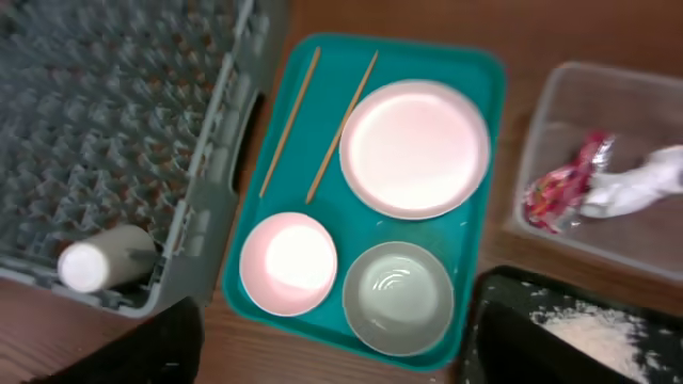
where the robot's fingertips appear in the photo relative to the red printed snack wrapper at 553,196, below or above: below
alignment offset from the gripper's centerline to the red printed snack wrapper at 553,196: right: 25 cm, down: 10 cm
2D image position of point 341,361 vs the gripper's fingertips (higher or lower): lower
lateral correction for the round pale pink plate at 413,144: right
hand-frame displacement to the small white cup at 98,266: left: 27 cm, down: 16 cm, forward: 24 cm
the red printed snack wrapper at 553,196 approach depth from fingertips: 30 cm
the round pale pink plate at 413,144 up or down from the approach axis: down
